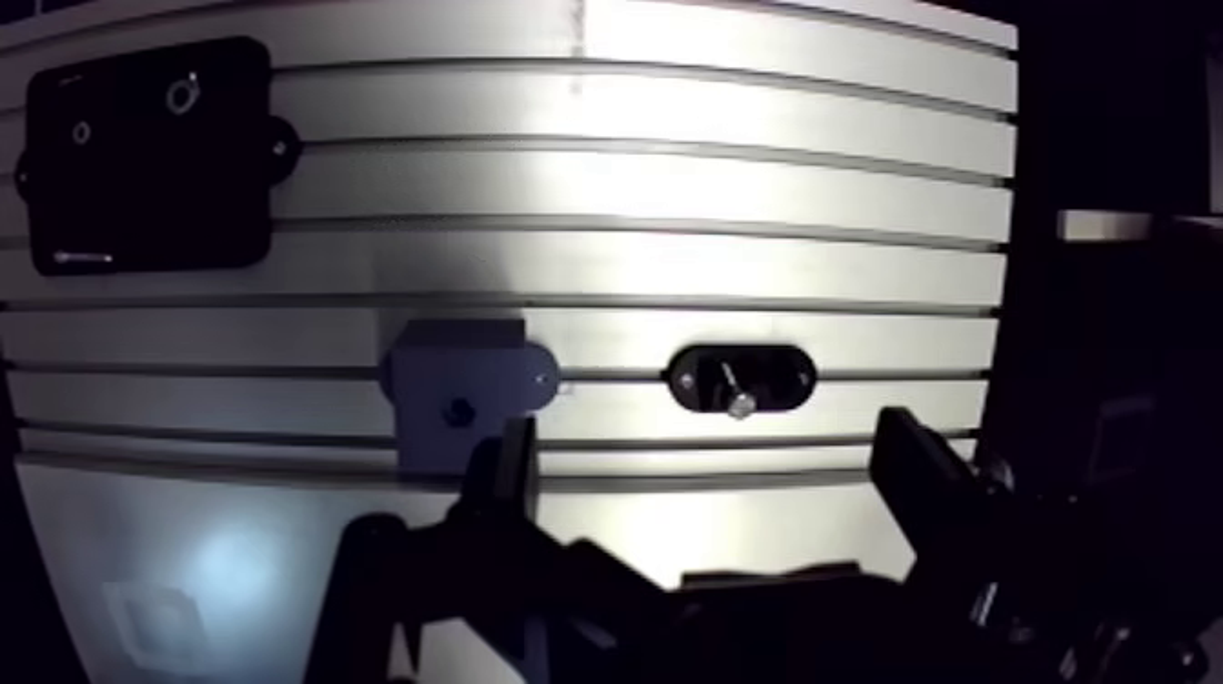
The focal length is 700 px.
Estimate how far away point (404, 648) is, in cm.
9.9
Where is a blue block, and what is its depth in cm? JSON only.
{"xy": [455, 390], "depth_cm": 38.5}
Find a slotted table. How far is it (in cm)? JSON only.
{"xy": [601, 184], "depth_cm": 42.9}
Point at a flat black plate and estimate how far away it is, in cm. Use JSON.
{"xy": [150, 155], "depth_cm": 39.1}
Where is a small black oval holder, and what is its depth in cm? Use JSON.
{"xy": [787, 375], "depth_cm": 44.2}
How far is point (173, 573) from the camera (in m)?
0.469
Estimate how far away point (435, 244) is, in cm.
43.2
